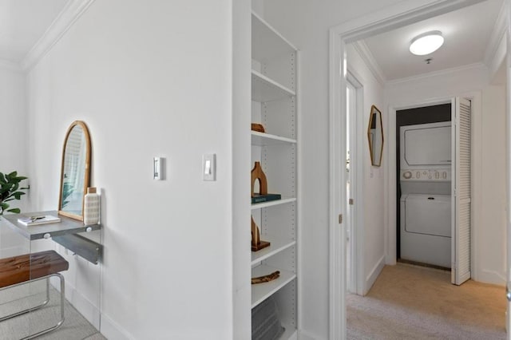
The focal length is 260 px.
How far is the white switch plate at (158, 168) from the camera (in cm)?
141.1
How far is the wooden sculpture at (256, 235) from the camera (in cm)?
157.5
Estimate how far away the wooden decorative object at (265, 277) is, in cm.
163.1
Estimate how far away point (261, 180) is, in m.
1.646
